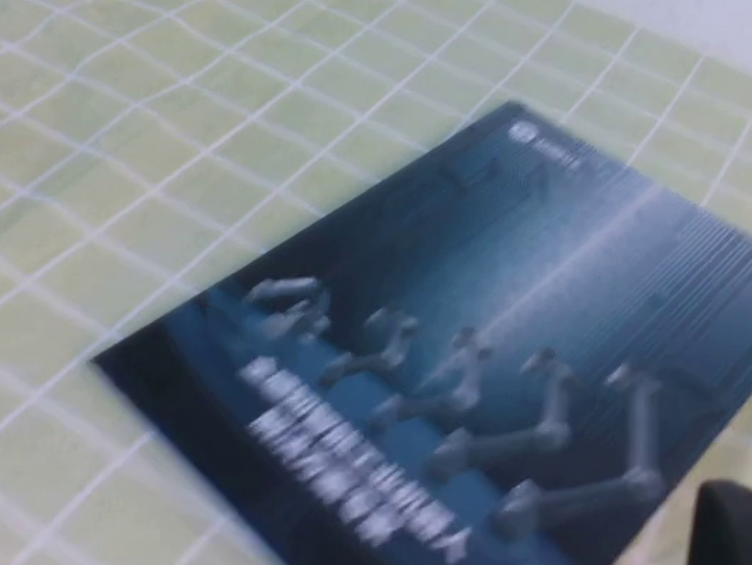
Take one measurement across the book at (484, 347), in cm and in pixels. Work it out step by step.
Actual size ≈ 20.9 cm
Endpoints: (347, 203), (647, 518)
Apparent size = √((647 − 347)² + (518 − 203)²) = 435 px
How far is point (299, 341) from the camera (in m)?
0.376
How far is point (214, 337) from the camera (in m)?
0.373
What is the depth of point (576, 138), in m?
0.488
